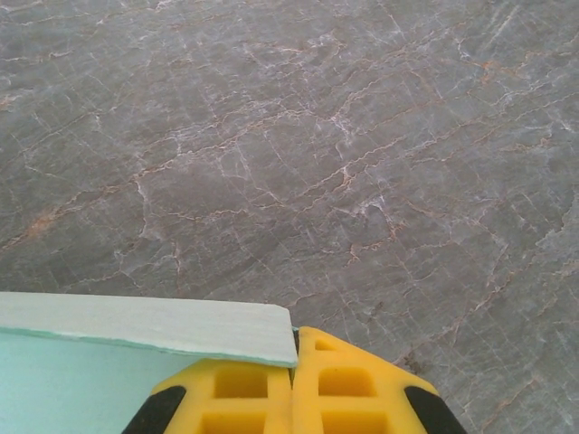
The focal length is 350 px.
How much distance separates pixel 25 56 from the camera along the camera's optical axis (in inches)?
10.40

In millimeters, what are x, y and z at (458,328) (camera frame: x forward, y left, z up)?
(211, -99, -69)

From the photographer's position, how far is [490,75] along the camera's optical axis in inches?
11.85

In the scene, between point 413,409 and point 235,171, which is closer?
point 413,409

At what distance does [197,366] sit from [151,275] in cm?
15.2

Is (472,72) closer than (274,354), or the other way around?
(274,354)

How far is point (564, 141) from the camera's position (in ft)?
0.913

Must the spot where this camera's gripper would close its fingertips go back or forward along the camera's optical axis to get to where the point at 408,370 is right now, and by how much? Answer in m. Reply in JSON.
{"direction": "forward", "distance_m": 0.106}

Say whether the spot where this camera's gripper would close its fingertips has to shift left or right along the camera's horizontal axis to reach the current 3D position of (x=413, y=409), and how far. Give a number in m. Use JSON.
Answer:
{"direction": "right", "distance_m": 0.019}

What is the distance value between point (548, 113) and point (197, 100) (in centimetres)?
28.3

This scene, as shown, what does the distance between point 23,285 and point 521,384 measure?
29.0cm

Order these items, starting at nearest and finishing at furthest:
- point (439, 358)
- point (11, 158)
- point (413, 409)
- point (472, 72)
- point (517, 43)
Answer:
1. point (413, 409)
2. point (439, 358)
3. point (11, 158)
4. point (472, 72)
5. point (517, 43)

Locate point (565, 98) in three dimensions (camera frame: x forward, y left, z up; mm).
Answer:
(298, -232, 99)

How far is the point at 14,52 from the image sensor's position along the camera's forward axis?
0.867 feet

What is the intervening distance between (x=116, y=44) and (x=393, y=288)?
0.907ft

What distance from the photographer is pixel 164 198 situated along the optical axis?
22.8 cm

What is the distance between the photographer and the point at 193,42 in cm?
28.5

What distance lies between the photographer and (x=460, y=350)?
0.206 meters

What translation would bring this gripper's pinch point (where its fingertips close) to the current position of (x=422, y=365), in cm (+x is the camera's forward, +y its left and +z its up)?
(10.7, -7.4, -5.2)

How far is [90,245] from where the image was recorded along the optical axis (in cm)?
21.1

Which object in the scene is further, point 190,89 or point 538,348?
point 190,89

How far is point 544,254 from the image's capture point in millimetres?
236

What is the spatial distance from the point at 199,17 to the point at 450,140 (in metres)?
0.230

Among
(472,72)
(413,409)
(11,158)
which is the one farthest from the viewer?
(472,72)

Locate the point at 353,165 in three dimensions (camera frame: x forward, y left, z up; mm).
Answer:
(251, -43, 34)

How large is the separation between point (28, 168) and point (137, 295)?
0.115 m

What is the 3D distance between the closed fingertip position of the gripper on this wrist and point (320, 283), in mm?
123
